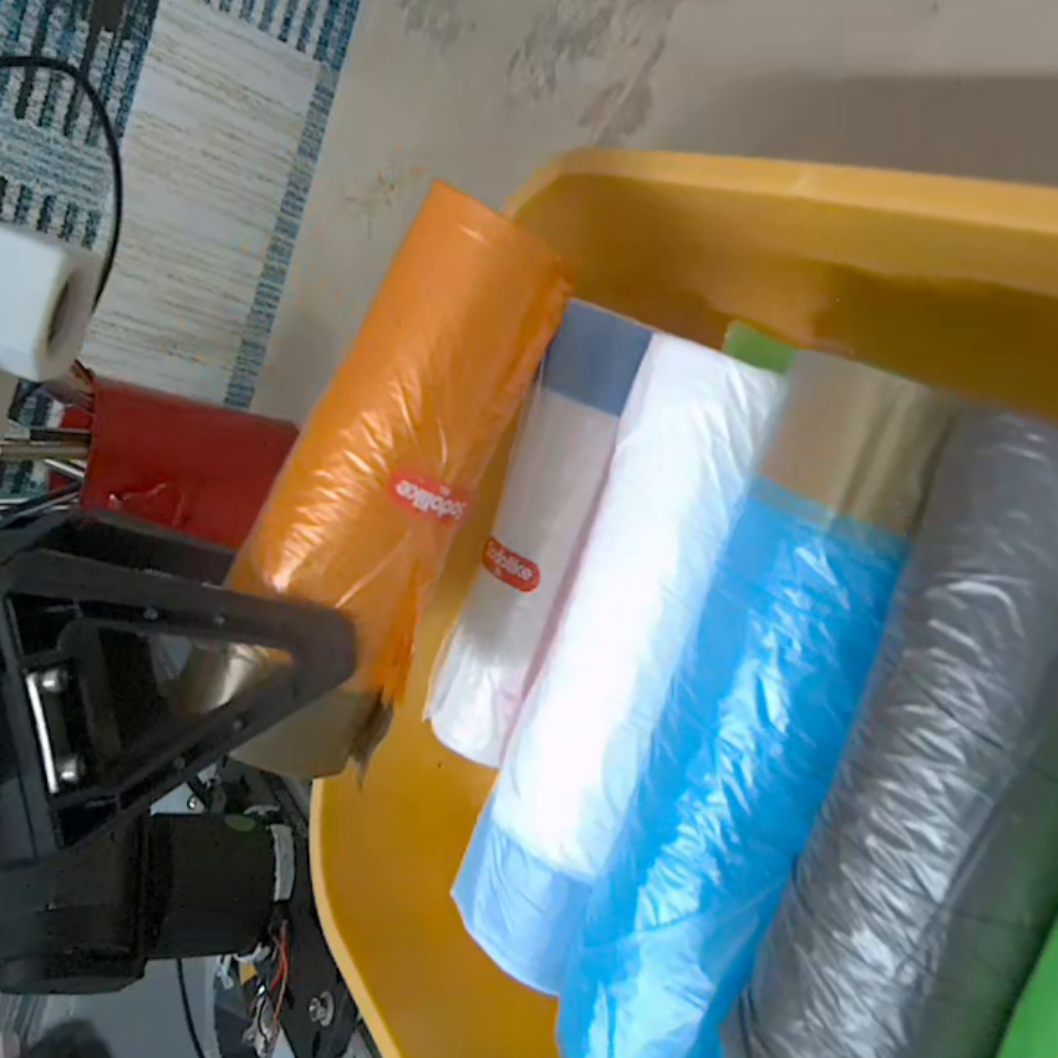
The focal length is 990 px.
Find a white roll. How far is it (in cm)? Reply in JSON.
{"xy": [703, 400], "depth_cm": 22.3}
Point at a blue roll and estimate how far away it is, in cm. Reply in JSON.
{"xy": [792, 621], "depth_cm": 19.1}
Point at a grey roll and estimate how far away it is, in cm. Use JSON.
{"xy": [1046, 591], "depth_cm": 15.2}
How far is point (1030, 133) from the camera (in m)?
0.26
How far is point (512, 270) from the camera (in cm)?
26.7
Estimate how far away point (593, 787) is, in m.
0.23
